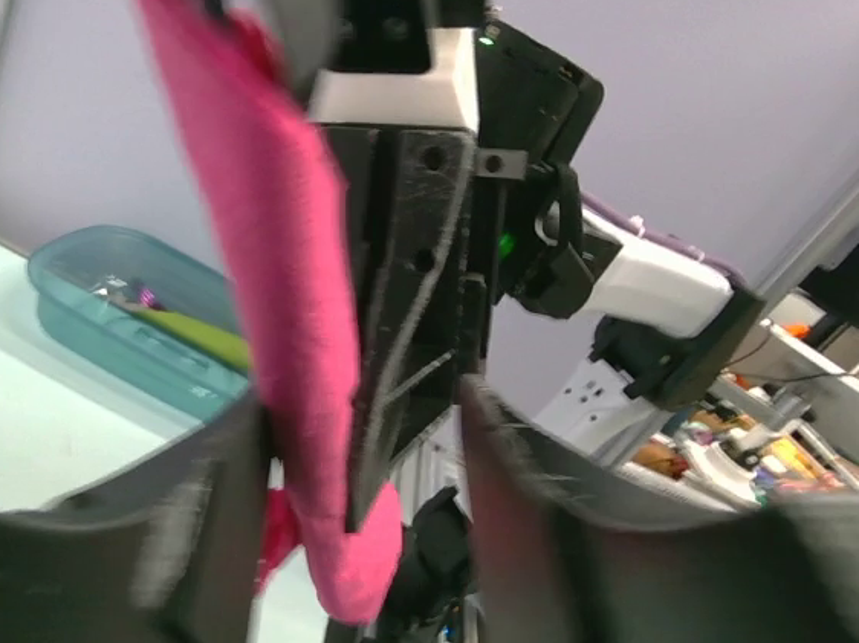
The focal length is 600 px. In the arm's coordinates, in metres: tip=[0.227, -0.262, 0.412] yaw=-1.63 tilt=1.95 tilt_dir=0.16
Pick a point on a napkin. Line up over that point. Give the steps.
Napkin: at (282, 268)
Where the gripper would land: (338, 435)
Offset right in the image ≈ -0.033 m
Offset up in the image ≈ -0.024 m, ignoring height (the point only appears above the landing spot because of the viewpoint)
Image right, in the arm's axes = (cos(yaw), sin(yaw)) = (cos(-1.63), sin(-1.63)) = (-0.059, -0.998)
Image up, in the arm's axes = (-sin(yaw), cos(yaw)) = (0.998, -0.059)
Move = offset right × image right + offset up × image up = -0.033 × (-0.059, -0.998) + (-0.024) × (0.998, -0.059) = (-0.022, 0.034) m
New position = tip + move = (0.227, -0.262) + (-0.022, 0.034) = (0.205, -0.228) m
Length of the move = √((-0.022)² + 0.034²) = 0.040 m
Lined up to begin with (within 0.02 m)? 0.040 ≥ 0.02, so no
